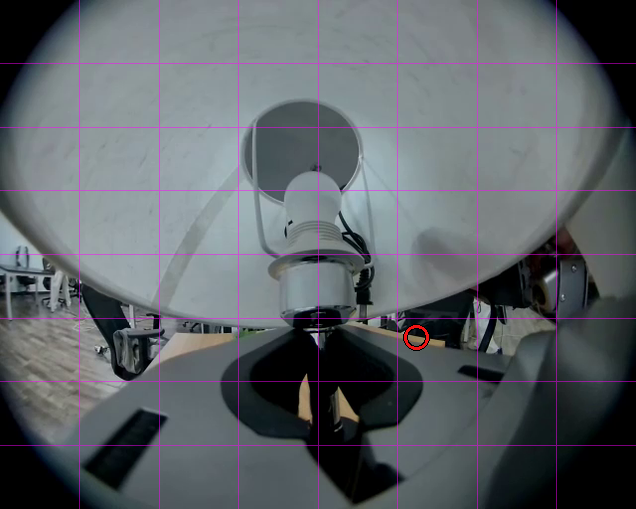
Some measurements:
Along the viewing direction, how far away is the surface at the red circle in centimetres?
70.3 centimeters
